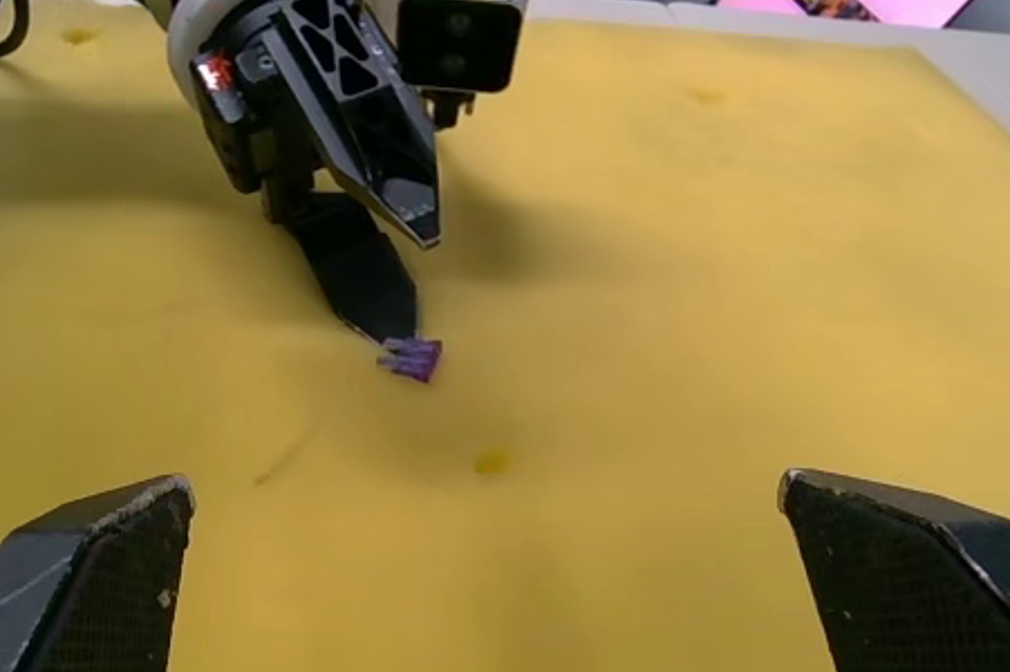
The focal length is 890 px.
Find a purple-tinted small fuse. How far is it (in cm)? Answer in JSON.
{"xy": [415, 359], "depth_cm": 28.2}
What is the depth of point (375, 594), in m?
0.225
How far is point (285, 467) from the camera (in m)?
0.248
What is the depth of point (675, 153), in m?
0.406
